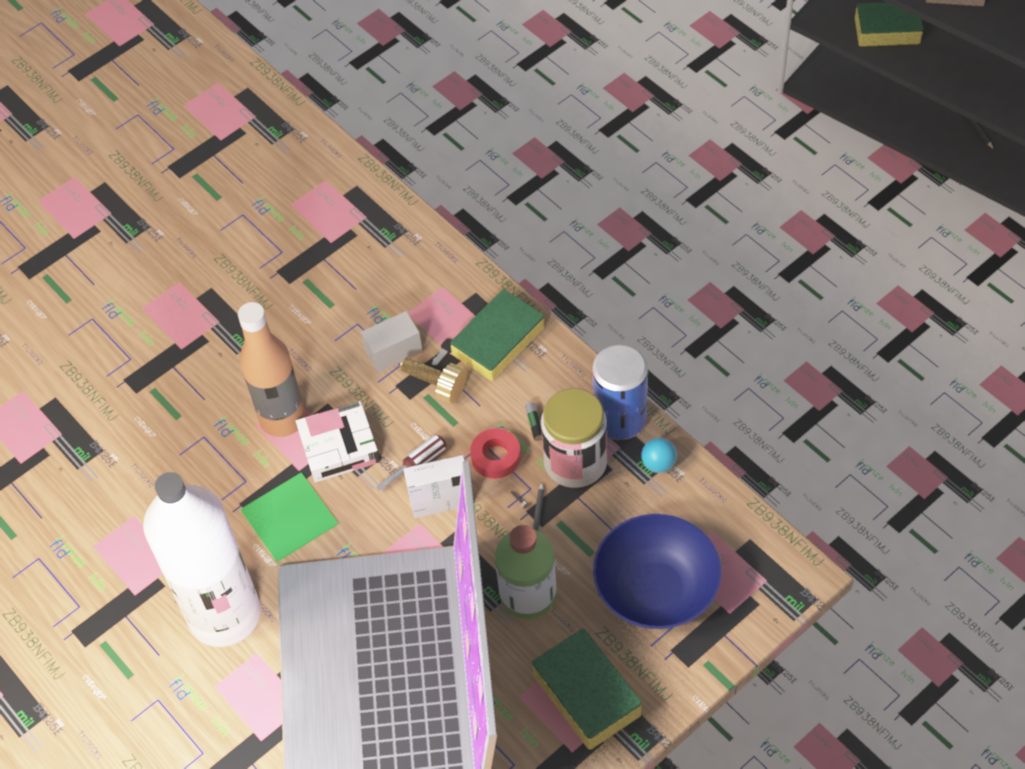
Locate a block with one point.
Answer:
(391, 342)

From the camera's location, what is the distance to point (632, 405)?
2.172 m

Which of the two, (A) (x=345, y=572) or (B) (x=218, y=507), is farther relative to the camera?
(A) (x=345, y=572)

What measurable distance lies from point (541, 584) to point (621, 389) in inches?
10.20

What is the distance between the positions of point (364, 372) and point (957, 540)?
3.974 feet

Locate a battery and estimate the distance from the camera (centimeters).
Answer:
(534, 420), 224.4 centimeters

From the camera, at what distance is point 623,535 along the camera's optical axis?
2130 mm

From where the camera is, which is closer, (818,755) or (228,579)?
(228,579)

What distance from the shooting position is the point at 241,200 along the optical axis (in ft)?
8.126

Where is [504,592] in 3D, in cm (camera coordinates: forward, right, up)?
(208.0, -0.9, -24.1)

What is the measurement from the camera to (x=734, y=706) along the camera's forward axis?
9.459 feet

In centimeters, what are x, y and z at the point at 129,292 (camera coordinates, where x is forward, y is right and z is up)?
(240.1, -51.3, 12.3)

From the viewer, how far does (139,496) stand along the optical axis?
7.318ft

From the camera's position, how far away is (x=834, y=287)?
130.50 inches

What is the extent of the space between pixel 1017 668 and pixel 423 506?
3.973 ft

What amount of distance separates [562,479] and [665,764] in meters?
0.828

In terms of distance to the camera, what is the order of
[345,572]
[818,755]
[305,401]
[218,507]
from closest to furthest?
[218,507]
[345,572]
[305,401]
[818,755]

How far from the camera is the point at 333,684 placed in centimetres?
206.8

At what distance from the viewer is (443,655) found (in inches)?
81.91
